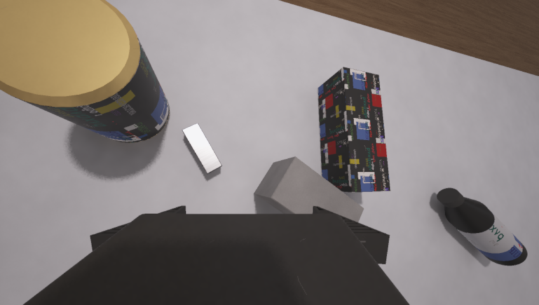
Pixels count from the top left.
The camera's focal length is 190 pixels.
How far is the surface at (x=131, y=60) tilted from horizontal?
About 45 deg
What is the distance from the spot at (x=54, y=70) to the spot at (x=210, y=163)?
About 5.0 inches
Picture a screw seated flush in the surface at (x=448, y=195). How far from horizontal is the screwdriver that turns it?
About 0 deg
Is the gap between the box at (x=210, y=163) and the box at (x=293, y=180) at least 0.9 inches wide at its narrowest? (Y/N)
Y
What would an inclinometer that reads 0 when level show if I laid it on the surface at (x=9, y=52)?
About 0 deg
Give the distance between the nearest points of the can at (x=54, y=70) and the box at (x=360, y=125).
About 7.8 inches
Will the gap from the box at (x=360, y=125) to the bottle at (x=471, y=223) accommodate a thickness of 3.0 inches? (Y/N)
Y
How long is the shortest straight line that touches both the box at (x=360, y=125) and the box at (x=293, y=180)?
About 0.4 inches
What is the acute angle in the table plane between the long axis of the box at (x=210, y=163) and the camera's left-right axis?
About 59 deg
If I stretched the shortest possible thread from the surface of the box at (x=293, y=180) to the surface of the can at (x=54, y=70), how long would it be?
About 5.0 inches
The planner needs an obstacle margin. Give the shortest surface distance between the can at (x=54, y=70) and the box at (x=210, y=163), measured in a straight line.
About 0.8 inches
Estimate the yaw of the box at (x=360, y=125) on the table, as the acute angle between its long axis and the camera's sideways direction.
About 90 deg
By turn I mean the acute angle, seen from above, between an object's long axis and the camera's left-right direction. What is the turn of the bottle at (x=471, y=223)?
About 37 deg
